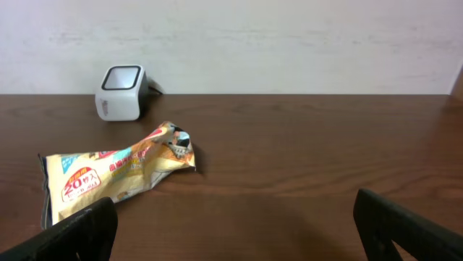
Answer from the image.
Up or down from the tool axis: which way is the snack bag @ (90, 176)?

down

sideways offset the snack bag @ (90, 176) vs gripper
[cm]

15.2 centimetres left

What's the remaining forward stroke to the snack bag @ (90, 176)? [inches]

about 5.4 inches

